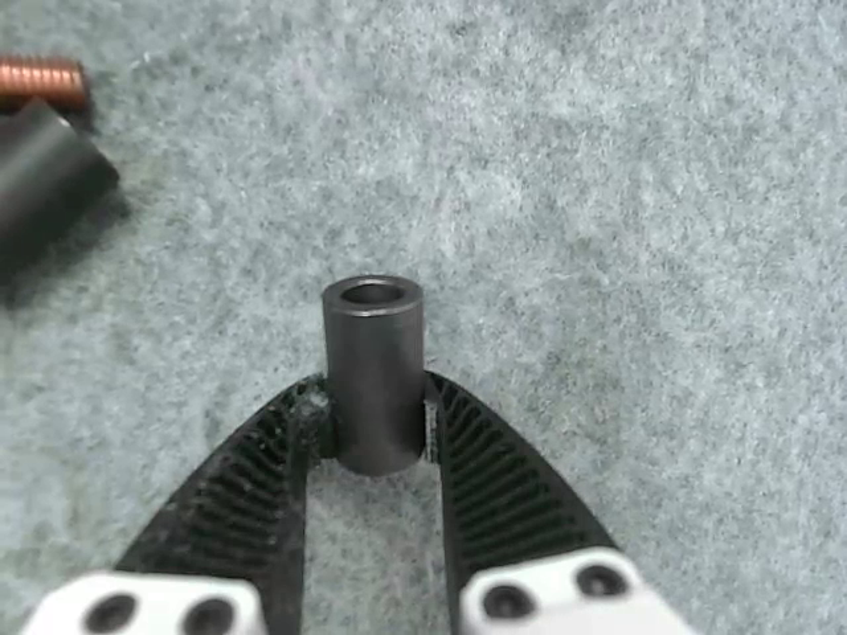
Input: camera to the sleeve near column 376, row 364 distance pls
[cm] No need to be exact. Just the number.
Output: 11
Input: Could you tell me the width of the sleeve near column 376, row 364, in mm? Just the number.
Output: 19
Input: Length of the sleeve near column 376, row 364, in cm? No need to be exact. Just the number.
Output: 4
